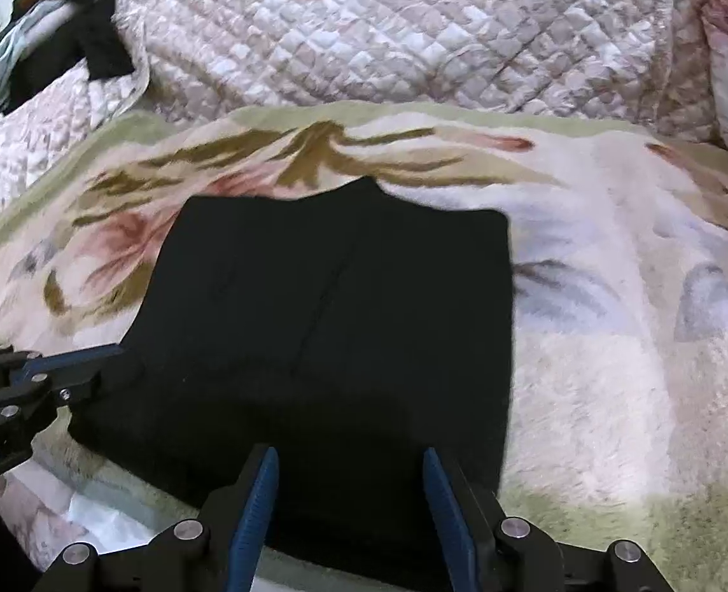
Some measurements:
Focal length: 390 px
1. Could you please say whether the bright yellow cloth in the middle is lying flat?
The cloth in the middle is lying fairly flat, but it is black rather than bright yellow.
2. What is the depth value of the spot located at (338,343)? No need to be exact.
~16 centimeters.
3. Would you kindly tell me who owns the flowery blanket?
Sorry, the photo can't show that
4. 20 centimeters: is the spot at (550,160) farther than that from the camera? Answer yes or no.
Yes.
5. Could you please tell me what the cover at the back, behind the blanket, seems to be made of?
Quilted fabric
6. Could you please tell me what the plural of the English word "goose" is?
The plural of "goose" is "geese".
